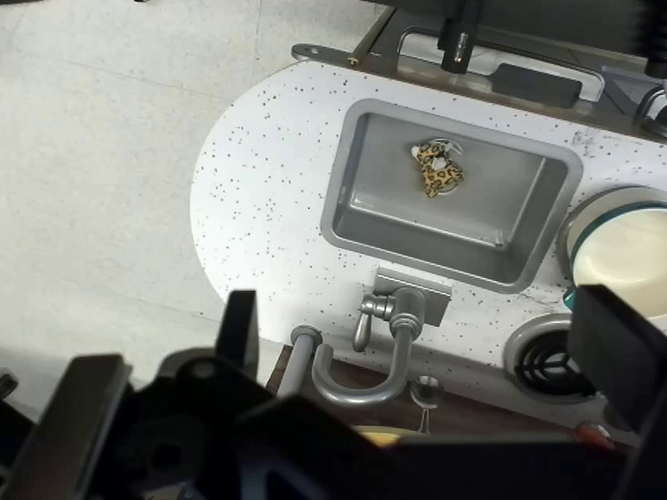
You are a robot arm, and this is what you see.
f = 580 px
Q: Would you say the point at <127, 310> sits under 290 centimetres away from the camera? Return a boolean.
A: true
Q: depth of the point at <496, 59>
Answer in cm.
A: ~69.0 centimetres
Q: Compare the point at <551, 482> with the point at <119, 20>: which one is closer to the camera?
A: the point at <551, 482>
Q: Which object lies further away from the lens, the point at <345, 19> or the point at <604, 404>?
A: the point at <345, 19>
